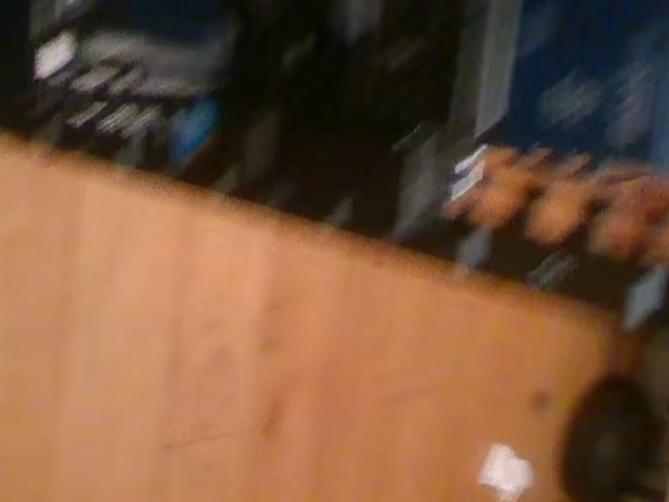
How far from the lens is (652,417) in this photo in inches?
34.88

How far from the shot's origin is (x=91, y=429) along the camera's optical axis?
0.45 metres

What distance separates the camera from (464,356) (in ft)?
2.18

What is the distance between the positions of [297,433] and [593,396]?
33.4 cm

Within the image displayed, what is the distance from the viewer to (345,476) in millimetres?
603

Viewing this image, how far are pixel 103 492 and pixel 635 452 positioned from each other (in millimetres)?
539

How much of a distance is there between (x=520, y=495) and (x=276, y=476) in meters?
0.28

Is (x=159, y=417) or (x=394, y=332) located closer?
(x=159, y=417)

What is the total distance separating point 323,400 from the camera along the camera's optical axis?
1.867 ft

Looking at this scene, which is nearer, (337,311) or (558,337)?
(337,311)

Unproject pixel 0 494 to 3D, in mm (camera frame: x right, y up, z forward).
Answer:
(-136, -99, 426)

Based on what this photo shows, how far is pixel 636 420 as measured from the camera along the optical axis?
34.16 inches

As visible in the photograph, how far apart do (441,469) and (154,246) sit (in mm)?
304

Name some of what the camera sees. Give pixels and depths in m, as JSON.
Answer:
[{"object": "wooden floor", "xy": [169, 335], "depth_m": 0.473}]

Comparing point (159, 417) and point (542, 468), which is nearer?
point (159, 417)

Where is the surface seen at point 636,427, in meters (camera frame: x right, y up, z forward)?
(0.243, -0.143, 0.870)

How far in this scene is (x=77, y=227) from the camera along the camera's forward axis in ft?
1.38

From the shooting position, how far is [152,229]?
0.45 metres
